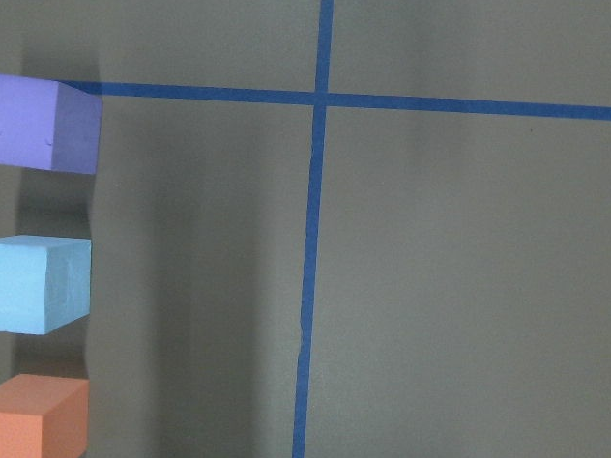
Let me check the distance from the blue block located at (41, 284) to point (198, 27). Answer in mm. Just about 223 millimeters.
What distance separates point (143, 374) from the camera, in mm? Somewhere near 369 millimeters.
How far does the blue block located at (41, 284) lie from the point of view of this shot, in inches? 12.1 inches, roughly.
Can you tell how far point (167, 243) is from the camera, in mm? The camera is 361 millimeters from point (167, 243).
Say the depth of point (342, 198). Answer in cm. I'd say 35.1 centimeters.
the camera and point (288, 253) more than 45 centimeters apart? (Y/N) N
